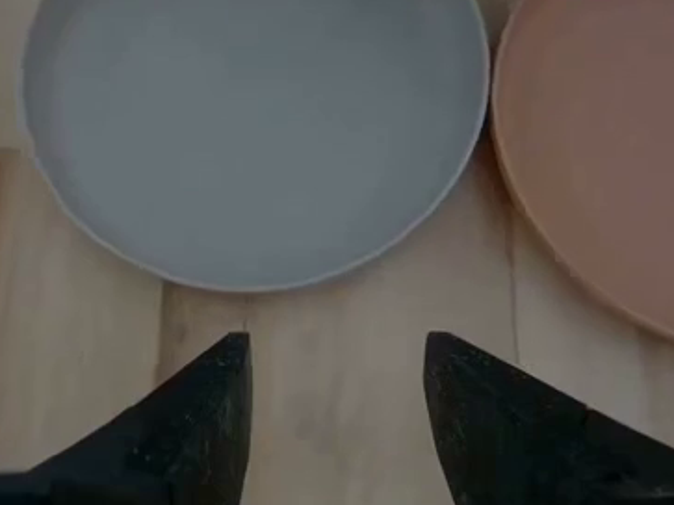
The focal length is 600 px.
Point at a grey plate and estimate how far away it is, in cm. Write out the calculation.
Position in the image: (257, 84)
Edge pixels: (23, 105), (483, 105)
Size in the image = 483 − 23 = 460 px
Real size ≈ 18.7 cm
Depth = focal length × real size / size in the image = 600 × 18.7 / 460 = 24.4 cm
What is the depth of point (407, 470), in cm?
21.7
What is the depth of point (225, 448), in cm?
8.1
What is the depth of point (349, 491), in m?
0.216
